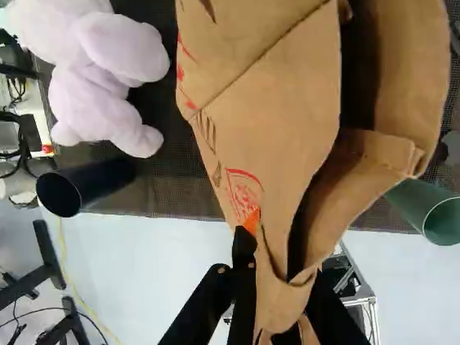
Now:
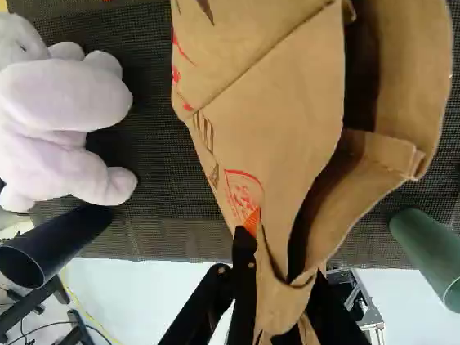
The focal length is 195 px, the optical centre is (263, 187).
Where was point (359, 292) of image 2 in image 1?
[353, 273]
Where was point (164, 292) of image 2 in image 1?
[162, 280]
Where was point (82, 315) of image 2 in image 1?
[76, 302]
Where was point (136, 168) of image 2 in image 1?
[162, 128]
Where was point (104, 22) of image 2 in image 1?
[152, 2]
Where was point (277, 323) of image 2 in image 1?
moved
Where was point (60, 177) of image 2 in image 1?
[106, 121]
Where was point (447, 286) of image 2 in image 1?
[424, 217]
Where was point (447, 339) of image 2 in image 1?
[439, 342]
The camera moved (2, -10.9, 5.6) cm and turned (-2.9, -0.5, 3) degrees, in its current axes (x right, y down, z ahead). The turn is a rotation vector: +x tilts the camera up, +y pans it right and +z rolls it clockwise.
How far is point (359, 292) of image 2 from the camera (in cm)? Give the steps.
In image 1: (353, 273)
Lens distortion: small
Corrected for the turn = (353, 273) rotated by (2.9, 0.5, -3) degrees = (357, 257)
Shift in y = 257 − 292 = -35 px
Pixels from centre = 257 − 187 = 70 px
Depth = (focal length × move down − pixels from centre × move ahead) ÷ shift = (195 × (-10.9) − 70 × 5.6) ÷ (-35) = (-2125.5 − 392) ÷ (-35) = -2517.5 ÷ (-35) = 71.9 cm
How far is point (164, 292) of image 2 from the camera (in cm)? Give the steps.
In image 1: (162, 280)
Lens distortion: small
Corrected for the turn = (162, 280) rotated by (2.9, 0.5, -3) degrees = (171, 273)
Shift in y = 273 − 292 = -19 px
Pixels from centre = 273 − 187 = 86 px
Depth = (focal length × move down − pixels from centre × move ahead) ÷ shift = (195 × (-10.9) − 86 × 5.6) ÷ (-19) = (-2125.5 − 481.6) ÷ (-19) = -2607.1 ÷ (-19) = 137.2 cm
